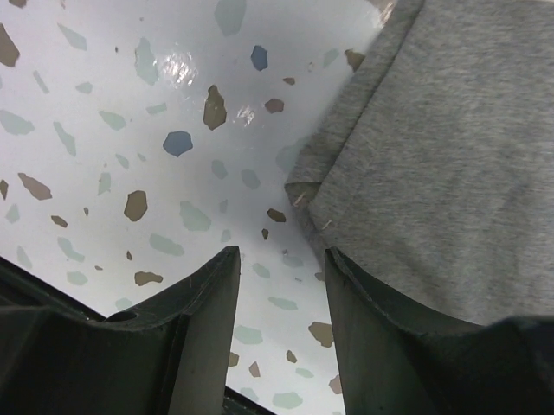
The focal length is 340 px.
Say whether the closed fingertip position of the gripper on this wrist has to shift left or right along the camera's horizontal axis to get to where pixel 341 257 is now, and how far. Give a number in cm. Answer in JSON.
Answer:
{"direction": "right", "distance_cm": 2.3}

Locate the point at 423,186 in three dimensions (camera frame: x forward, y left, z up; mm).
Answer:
(158, -65, 12)

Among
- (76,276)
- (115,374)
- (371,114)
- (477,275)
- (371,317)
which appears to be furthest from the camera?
(76,276)

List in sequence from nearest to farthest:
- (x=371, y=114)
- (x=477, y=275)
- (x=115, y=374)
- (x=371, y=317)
(x=115, y=374) < (x=371, y=317) < (x=371, y=114) < (x=477, y=275)

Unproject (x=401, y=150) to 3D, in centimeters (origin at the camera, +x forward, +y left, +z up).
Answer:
(15.4, -5.3, 2.9)

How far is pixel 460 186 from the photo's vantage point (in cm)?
15.6

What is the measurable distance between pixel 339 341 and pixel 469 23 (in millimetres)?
130

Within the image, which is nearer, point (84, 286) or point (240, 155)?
point (240, 155)

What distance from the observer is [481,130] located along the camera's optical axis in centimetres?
14.5

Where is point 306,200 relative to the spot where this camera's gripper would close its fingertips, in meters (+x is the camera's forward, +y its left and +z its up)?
(0.021, -0.013, 0.024)

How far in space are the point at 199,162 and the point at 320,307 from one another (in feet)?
0.342

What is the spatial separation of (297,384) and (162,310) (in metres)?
0.173

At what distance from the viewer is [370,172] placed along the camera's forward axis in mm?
160

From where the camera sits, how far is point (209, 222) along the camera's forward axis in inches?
7.26

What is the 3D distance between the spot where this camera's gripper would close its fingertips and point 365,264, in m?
0.054

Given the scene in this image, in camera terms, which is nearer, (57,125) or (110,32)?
(110,32)

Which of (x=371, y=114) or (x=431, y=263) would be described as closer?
(x=371, y=114)

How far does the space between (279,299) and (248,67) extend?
12.5 centimetres

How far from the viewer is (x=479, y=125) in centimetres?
14.4

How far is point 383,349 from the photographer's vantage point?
0.213 feet

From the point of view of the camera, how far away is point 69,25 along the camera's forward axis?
6.11 inches

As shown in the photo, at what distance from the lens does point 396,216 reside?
0.166 m

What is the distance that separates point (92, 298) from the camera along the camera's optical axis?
0.221 m

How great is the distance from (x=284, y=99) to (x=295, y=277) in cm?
9.4

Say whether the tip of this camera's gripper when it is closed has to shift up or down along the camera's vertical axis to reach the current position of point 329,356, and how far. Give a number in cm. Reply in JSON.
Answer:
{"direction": "down", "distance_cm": 7.0}

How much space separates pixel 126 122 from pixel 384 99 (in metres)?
0.124

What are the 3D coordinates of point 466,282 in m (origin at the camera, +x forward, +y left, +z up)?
(0.174, -0.094, -0.036)
